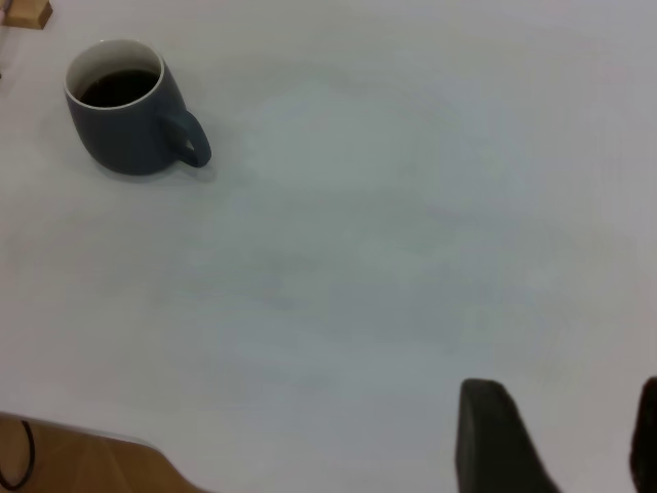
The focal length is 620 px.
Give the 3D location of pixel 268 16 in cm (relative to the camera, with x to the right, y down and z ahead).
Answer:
(-6.0, -25.7, 68.8)

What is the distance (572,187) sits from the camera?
0.581 m

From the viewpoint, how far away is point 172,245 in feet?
1.769

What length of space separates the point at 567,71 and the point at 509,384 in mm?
355

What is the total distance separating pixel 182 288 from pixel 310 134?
0.198 m

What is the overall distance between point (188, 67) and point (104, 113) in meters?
0.162

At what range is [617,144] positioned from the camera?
608mm

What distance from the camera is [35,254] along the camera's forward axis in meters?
0.532

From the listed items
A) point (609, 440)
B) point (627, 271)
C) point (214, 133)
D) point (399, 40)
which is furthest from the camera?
point (399, 40)

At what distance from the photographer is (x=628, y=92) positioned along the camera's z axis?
643 mm

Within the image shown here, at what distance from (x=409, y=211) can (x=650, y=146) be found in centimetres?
25.0

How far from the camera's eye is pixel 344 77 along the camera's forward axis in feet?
2.115

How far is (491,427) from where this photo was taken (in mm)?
101

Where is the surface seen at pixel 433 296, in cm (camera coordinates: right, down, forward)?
(9.2, 3.7, 52.1)

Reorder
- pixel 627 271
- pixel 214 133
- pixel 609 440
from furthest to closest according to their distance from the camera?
pixel 214 133 > pixel 627 271 > pixel 609 440

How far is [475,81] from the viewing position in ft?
2.119

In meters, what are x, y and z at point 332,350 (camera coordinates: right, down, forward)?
(0.007, 0.078, 0.494)

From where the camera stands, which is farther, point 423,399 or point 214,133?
point 214,133

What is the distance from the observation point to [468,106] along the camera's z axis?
0.628 m

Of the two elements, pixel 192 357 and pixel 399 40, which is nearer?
pixel 192 357

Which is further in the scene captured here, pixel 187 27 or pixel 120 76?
pixel 187 27

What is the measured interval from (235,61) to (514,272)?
1.162 feet
